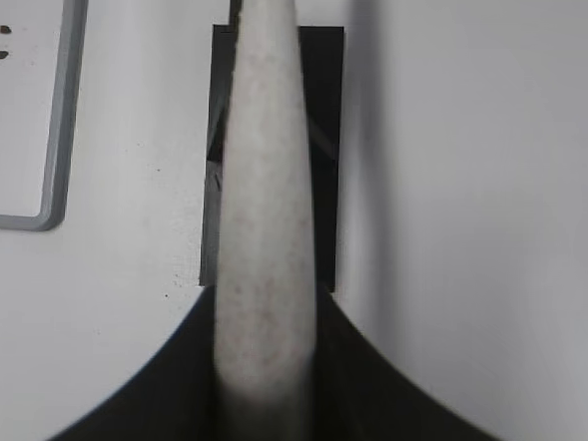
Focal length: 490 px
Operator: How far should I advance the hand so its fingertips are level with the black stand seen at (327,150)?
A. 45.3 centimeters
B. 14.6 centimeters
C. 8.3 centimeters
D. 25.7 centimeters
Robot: B. 14.6 centimeters
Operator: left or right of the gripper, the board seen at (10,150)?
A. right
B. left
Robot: B. left
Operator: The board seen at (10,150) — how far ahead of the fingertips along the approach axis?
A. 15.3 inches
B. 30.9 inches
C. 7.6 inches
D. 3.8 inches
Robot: C. 7.6 inches
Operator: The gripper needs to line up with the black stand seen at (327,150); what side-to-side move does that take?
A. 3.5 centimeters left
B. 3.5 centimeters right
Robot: B. 3.5 centimeters right
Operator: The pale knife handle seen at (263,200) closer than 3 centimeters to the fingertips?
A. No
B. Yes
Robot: A. No
